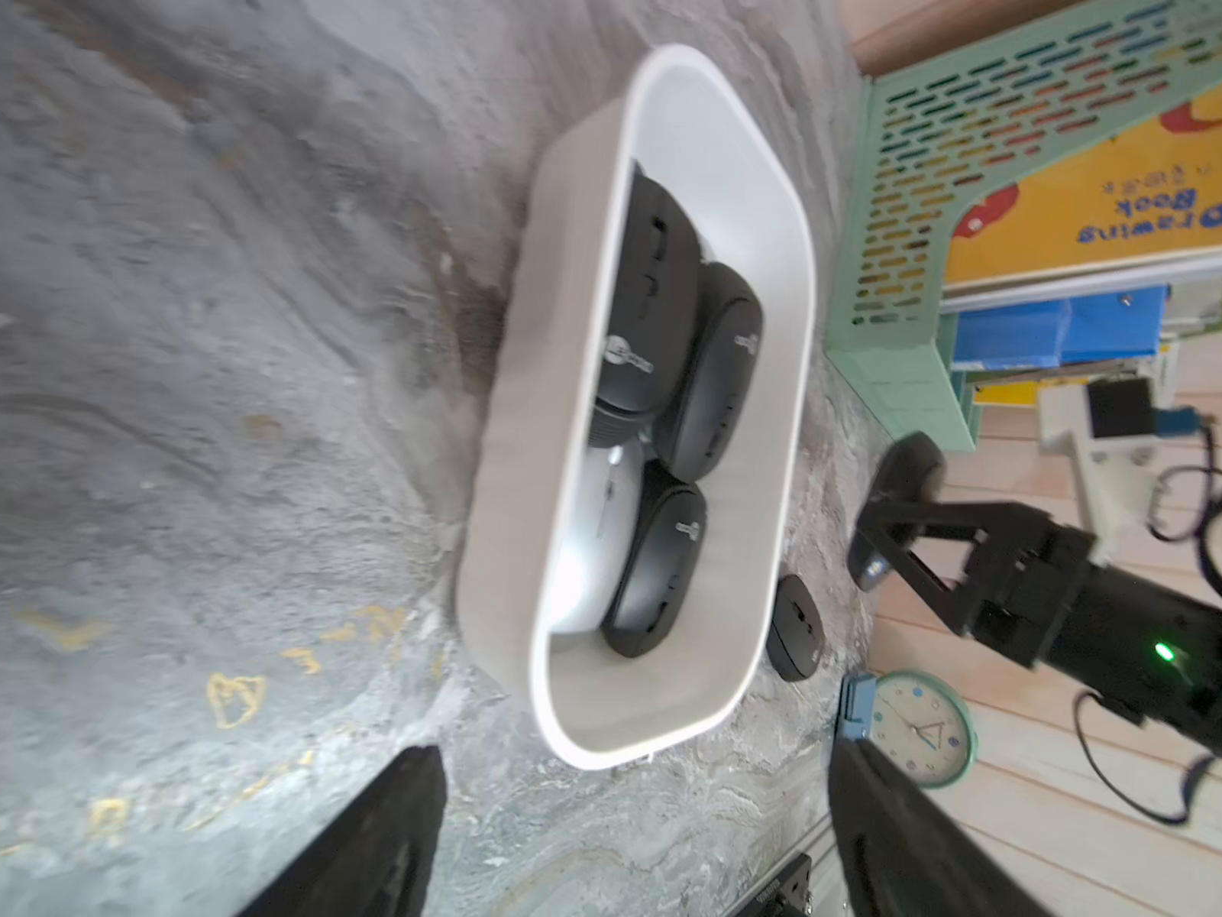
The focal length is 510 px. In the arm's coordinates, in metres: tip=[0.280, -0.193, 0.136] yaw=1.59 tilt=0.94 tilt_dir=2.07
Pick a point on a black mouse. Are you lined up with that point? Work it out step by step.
Black mouse: pixel (794, 638)
Where the gripper would land if lowered straight down: (355, 609)
Error right in the picture ≈ 0.312 m
Error up in the picture ≈ -0.102 m
Picture right, in the arm's axes = (cos(yaw), sin(yaw)) = (cos(1.59), sin(1.59)) = (-0.019, 1.000)
Picture up, in the arm's axes = (-sin(yaw), cos(yaw)) = (-1.000, -0.019)
Move = error right × picture right + error up × picture up = 0.312 × (-0.019, 1.000) + (-0.102) × (-1.000, -0.019) = (0.096, 0.314) m
New position = tip + move = (0.280, -0.193) + (0.096, 0.314) = (0.376, 0.121) m
Distance to move = √(0.096² + 0.314²) = 0.328 m
Lined up (within 0.02 m)? 0.328 ≥ 0.02, so no
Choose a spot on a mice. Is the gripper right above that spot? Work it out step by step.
Mice: pixel (697, 422)
Where the gripper would land if lowered straight down: (355, 609)
Error right in the picture ≈ 0.129 m
Error up in the picture ≈ 0.058 m
Picture right, in the arm's axes = (cos(yaw), sin(yaw)) = (cos(1.59), sin(1.59)) = (-0.019, 1.000)
Picture up, in the arm's axes = (-sin(yaw), cos(yaw)) = (-1.000, -0.019)
Move = error right × picture right + error up × picture up = 0.129 × (-0.019, 1.000) + 0.058 × (-1.000, -0.019) = (-0.060, 0.128) m
New position = tip + move = (0.280, -0.193) + (-0.060, 0.128) = (0.220, -0.065) m
Distance to move = √((-0.060)² + 0.128²) = 0.141 m
Lined up (within 0.02 m)? 0.141 ≥ 0.02, so no
